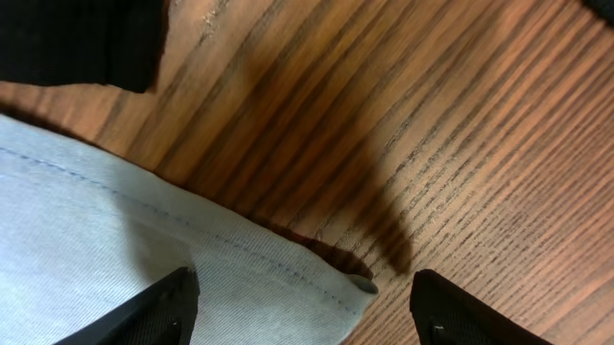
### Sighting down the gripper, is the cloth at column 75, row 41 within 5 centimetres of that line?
no

